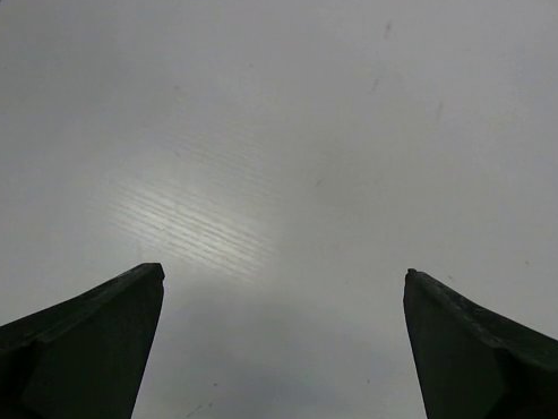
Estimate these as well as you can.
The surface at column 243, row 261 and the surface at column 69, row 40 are 22.4 cm apart.
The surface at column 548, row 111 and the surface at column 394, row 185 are 17.8 cm apart.
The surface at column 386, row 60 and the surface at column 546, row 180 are 18.8 cm apart.
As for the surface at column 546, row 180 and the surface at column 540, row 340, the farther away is the surface at column 546, row 180.
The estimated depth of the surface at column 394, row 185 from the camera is 38.5 cm.
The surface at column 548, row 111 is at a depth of 41.8 cm.
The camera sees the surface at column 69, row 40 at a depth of 36.5 cm.
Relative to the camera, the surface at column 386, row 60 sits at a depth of 40.1 cm.
